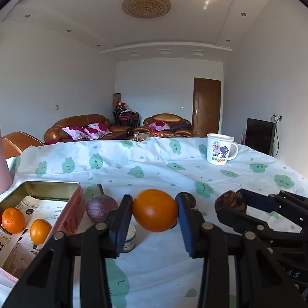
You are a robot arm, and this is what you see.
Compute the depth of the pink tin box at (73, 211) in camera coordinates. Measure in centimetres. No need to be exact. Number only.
18
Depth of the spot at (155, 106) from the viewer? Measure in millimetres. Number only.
4412
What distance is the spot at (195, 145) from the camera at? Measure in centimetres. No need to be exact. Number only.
56
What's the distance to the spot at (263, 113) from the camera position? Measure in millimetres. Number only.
1779
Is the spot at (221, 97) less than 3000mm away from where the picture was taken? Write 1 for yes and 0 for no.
0
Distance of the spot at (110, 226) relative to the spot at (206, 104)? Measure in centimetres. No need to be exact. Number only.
464
